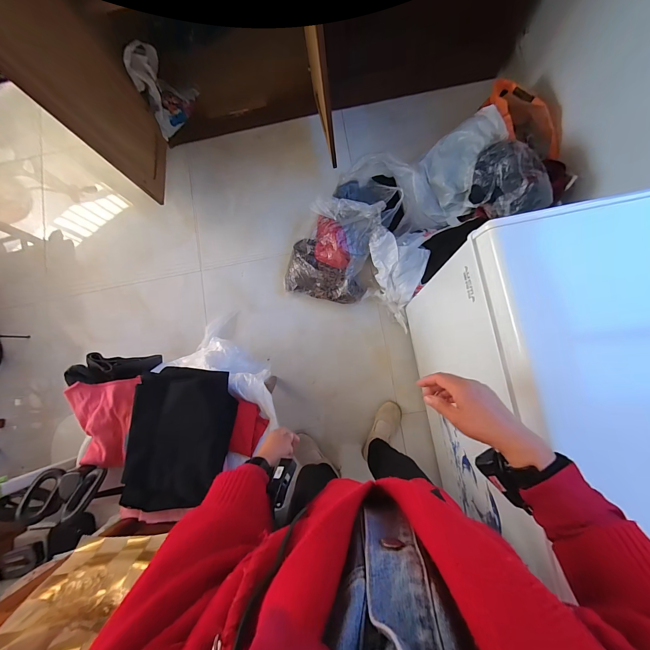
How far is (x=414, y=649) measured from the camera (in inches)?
7.15

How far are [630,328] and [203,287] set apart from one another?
1.56 meters

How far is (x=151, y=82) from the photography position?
124.4 centimetres

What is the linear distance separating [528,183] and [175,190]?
56.44 inches

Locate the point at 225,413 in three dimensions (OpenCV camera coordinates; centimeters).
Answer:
(-27.7, 24.8, 87.0)

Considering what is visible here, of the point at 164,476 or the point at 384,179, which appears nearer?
the point at 164,476

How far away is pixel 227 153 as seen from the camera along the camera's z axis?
1512mm

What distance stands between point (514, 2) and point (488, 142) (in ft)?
2.08

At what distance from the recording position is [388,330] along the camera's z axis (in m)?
1.31

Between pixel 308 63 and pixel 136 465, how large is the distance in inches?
59.55

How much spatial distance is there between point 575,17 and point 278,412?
1.74 metres

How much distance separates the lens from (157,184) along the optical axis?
1.35 meters

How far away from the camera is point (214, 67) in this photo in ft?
4.29

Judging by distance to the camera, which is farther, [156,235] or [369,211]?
[156,235]

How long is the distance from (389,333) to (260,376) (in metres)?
0.60

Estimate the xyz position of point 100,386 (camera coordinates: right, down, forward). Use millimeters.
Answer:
(-701, 193, 971)

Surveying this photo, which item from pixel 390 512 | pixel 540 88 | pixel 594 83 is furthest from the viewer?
pixel 540 88

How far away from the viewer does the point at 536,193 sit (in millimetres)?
1020

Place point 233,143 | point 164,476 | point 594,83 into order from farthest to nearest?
point 233,143, point 594,83, point 164,476

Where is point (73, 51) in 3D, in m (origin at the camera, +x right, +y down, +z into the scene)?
(-0.771, -0.839, 0.953)

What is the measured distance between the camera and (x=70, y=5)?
3.072 feet

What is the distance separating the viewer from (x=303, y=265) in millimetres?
1286
